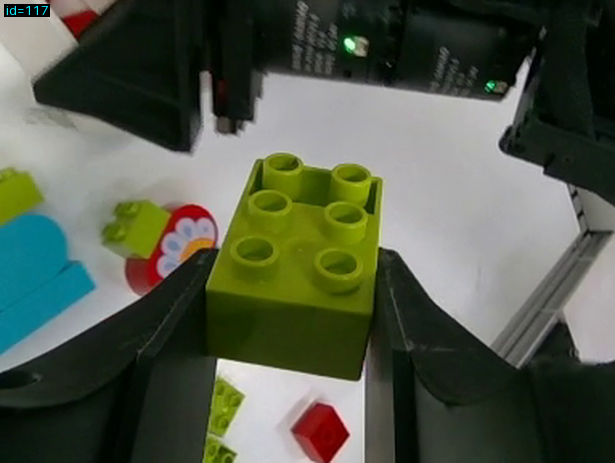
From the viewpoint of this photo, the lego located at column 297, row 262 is 12.5 centimeters away.
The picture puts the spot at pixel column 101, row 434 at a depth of 6.3 centimeters.
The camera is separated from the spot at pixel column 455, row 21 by 23.3 centimeters.
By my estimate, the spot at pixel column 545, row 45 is 22.1 centimeters from the camera.
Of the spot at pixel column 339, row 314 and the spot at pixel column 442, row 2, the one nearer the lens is the spot at pixel column 339, row 314.
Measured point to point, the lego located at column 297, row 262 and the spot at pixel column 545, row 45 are 14.9 centimeters apart.
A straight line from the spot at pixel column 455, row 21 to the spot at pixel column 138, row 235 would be 22.8 centimeters long.
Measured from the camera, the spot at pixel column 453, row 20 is 23.3 centimeters away.
